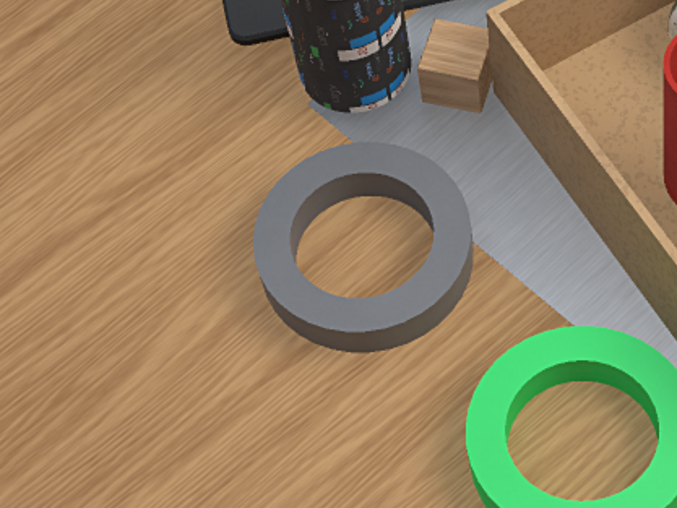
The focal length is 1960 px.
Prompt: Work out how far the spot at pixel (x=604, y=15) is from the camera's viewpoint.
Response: 107.8 cm.

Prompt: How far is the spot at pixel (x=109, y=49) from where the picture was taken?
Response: 113.7 cm.

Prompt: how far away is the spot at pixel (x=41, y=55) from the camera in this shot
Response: 114.1 cm.

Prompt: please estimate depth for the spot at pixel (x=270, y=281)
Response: 102.1 cm.

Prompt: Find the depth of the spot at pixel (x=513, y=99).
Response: 106.1 cm.

